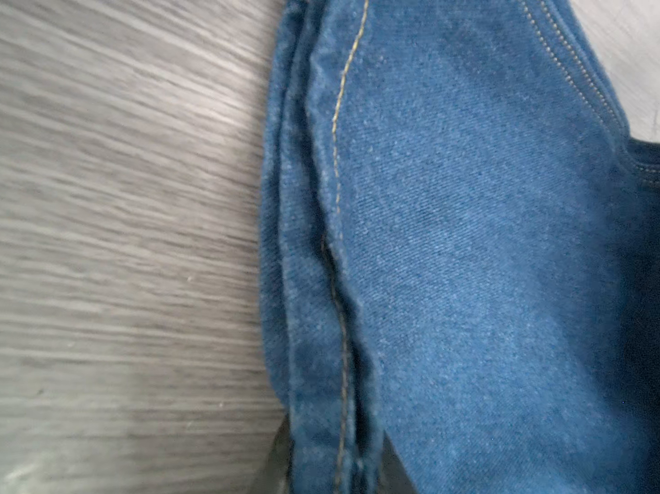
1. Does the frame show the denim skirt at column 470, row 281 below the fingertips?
No.
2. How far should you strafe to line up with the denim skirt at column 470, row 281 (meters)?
About 0.053m to the right, I think.
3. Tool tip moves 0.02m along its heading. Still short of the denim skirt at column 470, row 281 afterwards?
Yes
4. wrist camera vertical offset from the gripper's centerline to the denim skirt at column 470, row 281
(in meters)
Move 0.032m up.
